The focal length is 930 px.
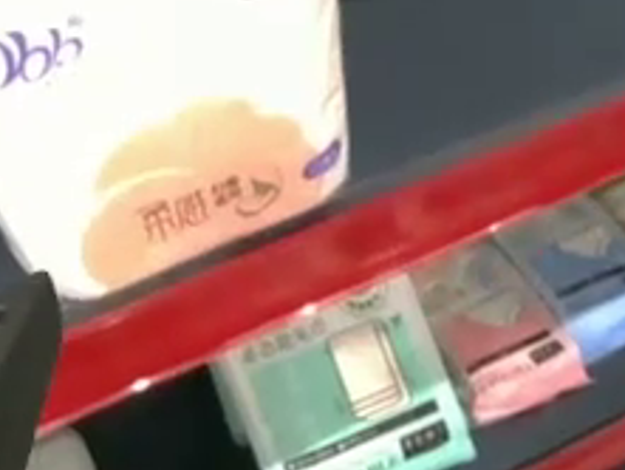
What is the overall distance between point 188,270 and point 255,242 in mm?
33

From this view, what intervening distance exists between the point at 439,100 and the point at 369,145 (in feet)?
0.145

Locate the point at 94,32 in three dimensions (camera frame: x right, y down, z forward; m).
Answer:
(-0.073, -0.067, 0.326)

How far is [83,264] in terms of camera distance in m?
0.387

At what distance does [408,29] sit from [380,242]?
0.405 ft

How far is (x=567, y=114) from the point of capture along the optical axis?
1.500ft

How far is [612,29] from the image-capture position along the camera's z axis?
1.606ft

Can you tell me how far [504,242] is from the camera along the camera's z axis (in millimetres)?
882

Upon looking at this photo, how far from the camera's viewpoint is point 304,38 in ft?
1.205

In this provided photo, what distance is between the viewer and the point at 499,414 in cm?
79.5

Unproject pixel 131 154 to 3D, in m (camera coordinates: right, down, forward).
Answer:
(-0.069, -0.029, 0.362)

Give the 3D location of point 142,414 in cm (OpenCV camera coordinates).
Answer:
(-15.1, 16.2, 81.6)

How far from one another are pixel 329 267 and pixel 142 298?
0.289ft

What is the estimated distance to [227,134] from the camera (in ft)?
1.238

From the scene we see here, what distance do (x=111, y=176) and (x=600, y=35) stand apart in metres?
0.270

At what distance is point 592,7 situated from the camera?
0.502m

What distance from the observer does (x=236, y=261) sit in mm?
417
